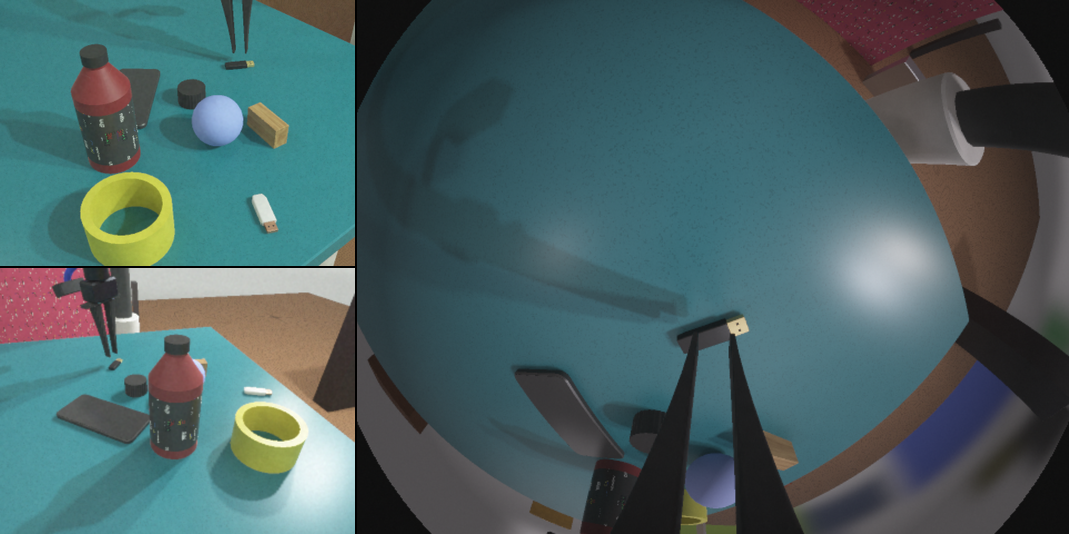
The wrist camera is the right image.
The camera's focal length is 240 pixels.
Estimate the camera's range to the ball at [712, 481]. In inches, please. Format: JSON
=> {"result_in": 6.5}
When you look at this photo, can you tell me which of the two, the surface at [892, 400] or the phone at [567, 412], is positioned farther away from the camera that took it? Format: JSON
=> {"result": "surface at [892, 400]"}
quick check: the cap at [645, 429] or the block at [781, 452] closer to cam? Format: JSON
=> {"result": "cap"}
